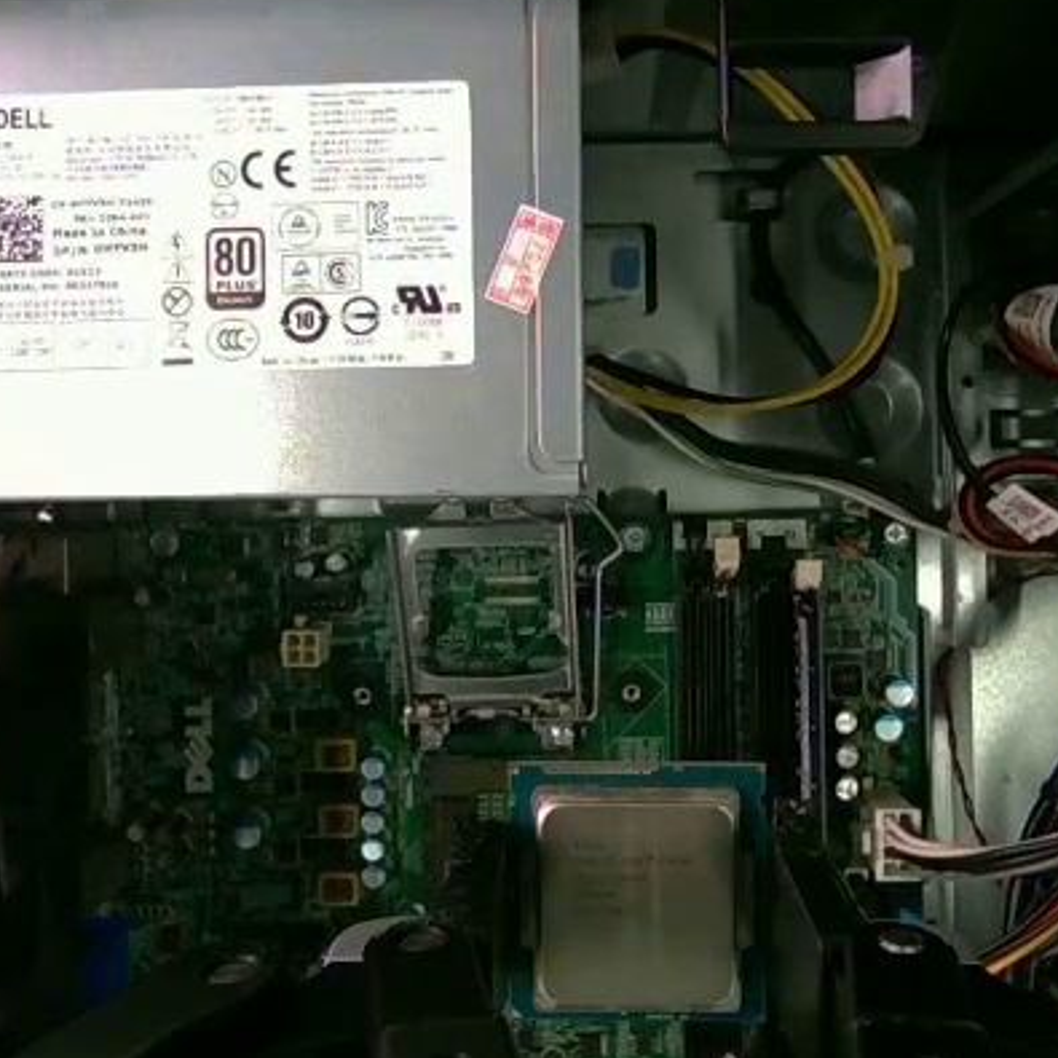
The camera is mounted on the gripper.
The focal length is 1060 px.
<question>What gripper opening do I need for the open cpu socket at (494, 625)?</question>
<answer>4.9 cm</answer>
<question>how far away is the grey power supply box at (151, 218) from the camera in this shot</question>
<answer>15.7 cm</answer>
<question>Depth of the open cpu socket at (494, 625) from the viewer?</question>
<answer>29.6 cm</answer>
